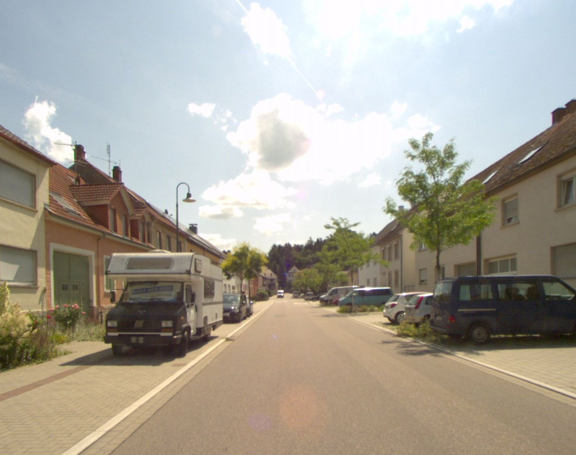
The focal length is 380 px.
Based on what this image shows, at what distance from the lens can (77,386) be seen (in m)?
6.56

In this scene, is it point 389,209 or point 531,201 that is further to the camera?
point 531,201

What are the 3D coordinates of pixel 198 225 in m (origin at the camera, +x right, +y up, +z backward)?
(-12.77, -0.02, -54.34)

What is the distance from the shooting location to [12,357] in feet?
25.3

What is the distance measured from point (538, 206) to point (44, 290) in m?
21.7

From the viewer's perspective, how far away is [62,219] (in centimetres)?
1516

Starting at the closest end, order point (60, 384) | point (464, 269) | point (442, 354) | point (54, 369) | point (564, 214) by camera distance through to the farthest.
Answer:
point (60, 384) < point (54, 369) < point (442, 354) < point (564, 214) < point (464, 269)

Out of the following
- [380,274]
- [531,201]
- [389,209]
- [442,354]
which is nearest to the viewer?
[442,354]

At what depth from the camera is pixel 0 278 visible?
12.2 meters

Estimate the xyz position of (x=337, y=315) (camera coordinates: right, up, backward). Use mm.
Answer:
(3334, -6105, -25156)

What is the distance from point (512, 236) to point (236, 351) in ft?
55.0

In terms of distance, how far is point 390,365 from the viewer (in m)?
8.00

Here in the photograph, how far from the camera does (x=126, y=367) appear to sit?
8.22 meters

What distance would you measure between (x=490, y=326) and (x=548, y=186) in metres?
10.7

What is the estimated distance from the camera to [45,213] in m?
14.7

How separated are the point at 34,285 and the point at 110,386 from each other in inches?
371

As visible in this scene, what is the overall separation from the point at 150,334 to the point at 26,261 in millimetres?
8012

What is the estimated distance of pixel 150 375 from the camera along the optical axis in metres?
7.46

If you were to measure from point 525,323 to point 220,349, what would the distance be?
345 inches

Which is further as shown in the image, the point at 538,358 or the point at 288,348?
the point at 288,348

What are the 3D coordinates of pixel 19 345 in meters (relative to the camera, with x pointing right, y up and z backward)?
(-5.94, -2.59, -7.86)

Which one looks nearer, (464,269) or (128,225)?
(128,225)

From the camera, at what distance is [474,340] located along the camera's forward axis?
1016 cm
